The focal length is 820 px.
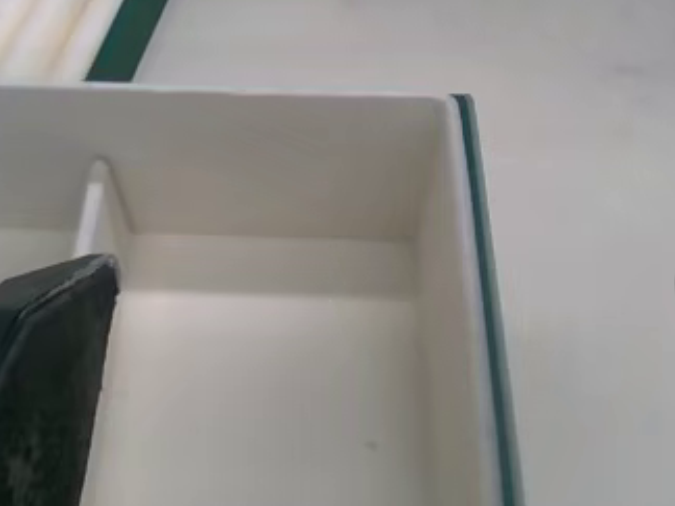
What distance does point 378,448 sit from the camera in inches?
7.44

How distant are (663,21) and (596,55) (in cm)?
3.1

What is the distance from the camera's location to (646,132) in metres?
0.251

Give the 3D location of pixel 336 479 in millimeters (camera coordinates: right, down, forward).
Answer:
(-1, 50, 185)

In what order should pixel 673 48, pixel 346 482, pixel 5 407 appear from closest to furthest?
pixel 5 407 < pixel 346 482 < pixel 673 48

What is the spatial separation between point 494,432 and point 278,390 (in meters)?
0.068

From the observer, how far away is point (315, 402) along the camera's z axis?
19.5 cm

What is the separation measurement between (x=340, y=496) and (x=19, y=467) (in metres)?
0.122

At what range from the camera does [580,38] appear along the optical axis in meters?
0.272

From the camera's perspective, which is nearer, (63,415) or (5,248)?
(63,415)

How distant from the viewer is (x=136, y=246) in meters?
0.211

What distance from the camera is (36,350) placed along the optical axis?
0.240ft

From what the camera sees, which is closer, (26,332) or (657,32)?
(26,332)

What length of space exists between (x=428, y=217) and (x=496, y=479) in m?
0.073

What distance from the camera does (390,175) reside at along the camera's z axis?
193mm

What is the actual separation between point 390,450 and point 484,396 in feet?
0.164

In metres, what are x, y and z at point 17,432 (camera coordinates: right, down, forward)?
(-0.026, 0.015, 0.069)

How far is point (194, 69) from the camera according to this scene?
259mm

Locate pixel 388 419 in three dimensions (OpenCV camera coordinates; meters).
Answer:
(0.011, 0.038, 0.193)

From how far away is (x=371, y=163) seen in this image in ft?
0.623

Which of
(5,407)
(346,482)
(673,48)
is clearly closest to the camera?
(5,407)

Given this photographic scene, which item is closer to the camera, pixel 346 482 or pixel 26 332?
pixel 26 332

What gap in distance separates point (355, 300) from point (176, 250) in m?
0.047
